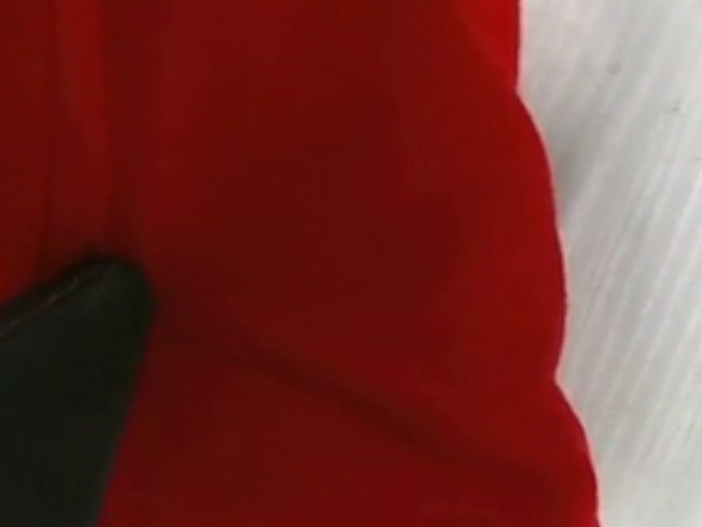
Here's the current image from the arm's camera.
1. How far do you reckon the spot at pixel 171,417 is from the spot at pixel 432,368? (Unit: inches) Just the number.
1.5
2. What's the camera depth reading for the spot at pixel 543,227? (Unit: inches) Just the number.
6.0
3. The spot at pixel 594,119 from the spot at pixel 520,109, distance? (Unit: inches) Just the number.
1.3
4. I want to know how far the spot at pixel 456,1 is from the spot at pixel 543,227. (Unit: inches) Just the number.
1.4
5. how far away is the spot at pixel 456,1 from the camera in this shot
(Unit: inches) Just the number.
5.5
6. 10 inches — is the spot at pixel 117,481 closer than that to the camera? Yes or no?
Yes
